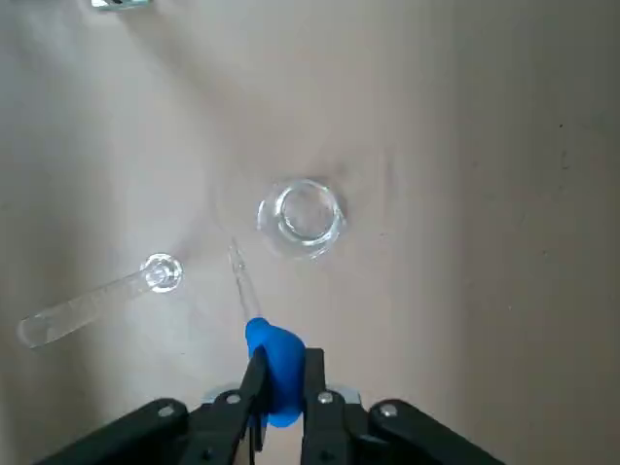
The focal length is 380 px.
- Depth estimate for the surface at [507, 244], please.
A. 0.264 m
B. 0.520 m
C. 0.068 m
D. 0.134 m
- B
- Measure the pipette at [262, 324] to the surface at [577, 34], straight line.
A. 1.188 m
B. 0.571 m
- B
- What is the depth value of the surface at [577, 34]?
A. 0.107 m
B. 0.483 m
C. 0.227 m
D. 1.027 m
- B
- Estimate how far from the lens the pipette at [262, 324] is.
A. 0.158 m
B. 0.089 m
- A
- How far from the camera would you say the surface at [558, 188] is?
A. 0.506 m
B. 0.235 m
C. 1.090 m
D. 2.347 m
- A
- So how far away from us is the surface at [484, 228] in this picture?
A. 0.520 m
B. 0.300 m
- A
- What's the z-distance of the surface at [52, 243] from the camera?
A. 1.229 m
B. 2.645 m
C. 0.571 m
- C
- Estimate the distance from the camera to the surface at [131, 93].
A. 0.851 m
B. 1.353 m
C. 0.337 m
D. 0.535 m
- D
